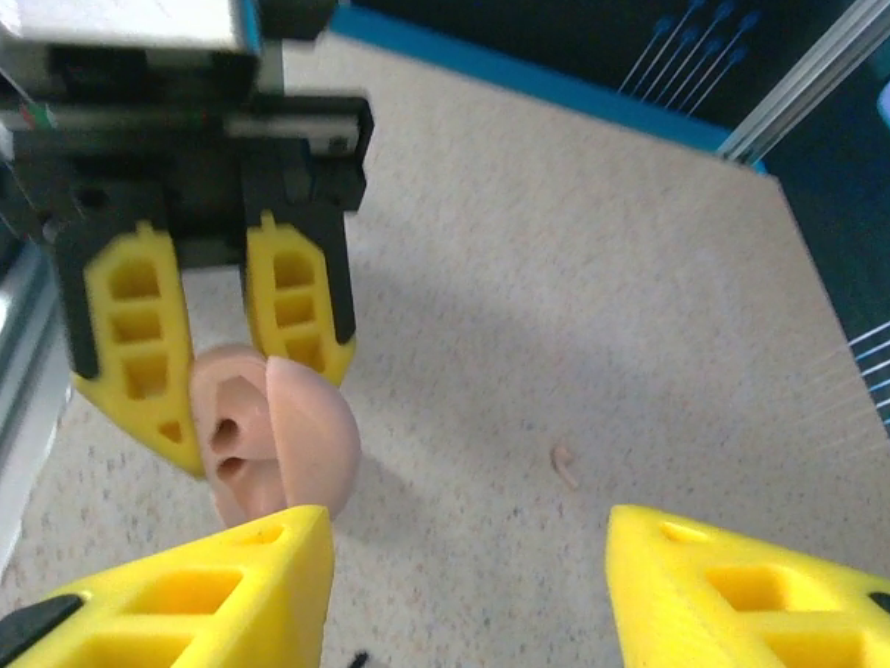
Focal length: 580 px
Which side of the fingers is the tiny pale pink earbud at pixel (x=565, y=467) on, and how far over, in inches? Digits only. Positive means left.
-2.9
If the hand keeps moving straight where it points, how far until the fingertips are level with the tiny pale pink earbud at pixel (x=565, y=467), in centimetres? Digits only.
26.0
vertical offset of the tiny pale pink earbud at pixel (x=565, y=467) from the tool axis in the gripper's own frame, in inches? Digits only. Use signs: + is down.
8.2
